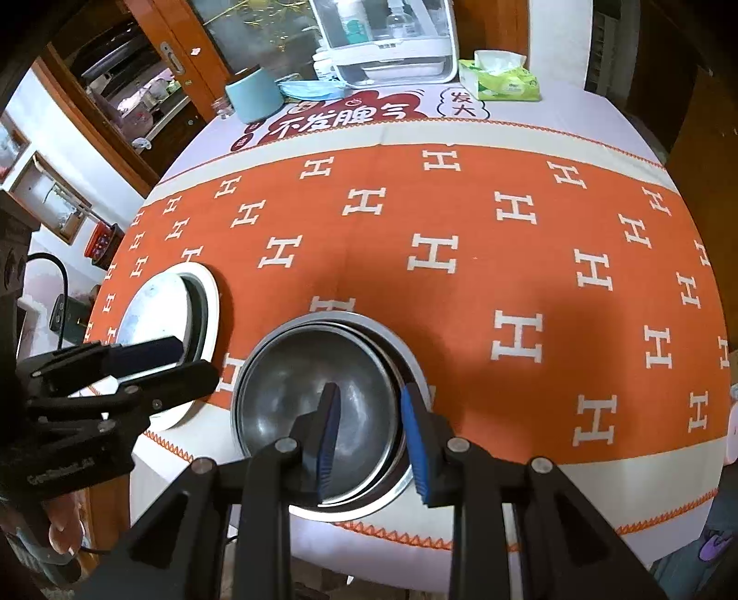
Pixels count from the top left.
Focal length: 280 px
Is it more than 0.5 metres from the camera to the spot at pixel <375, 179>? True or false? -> False
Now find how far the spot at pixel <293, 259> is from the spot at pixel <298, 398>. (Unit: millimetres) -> 177 millimetres
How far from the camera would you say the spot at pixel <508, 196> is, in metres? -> 0.273 metres
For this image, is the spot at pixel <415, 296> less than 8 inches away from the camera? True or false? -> False
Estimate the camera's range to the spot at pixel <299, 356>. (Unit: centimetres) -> 17.9 centimetres
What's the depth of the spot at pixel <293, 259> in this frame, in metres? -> 0.302 metres
